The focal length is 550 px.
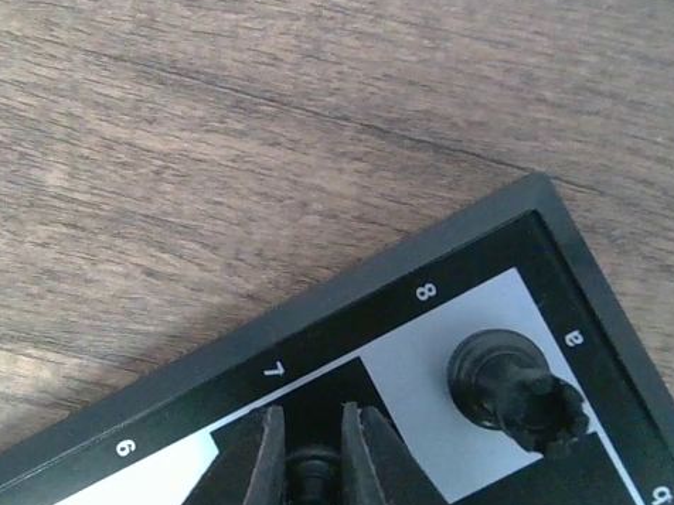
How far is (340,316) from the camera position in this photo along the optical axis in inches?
4.06

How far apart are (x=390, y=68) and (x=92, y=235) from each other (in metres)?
0.075

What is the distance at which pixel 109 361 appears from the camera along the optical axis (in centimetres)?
11.9

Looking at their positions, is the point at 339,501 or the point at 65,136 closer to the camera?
the point at 339,501

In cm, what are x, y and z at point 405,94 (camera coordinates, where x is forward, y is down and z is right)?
(12.1, -3.5, 1.5)

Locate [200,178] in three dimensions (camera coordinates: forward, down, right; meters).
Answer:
(0.120, -0.016, -0.030)

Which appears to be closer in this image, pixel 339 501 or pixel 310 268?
pixel 339 501

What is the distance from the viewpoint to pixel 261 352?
10.3 centimetres

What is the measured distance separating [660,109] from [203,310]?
0.353ft

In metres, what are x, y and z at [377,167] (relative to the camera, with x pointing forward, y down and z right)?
(0.120, -0.018, 0.009)

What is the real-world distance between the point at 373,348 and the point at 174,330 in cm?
4.5

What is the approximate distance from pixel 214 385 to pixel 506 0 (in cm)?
10.2

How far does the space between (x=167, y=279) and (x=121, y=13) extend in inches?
2.41

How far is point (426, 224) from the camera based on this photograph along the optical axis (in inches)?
4.73

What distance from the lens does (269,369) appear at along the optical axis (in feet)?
0.337

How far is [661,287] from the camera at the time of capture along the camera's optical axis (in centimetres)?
12.0

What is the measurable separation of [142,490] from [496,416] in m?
0.067

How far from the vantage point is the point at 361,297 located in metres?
0.103

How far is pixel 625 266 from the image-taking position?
12.0 centimetres

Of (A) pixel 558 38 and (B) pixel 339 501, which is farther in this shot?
(A) pixel 558 38

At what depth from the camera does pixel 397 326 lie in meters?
0.103
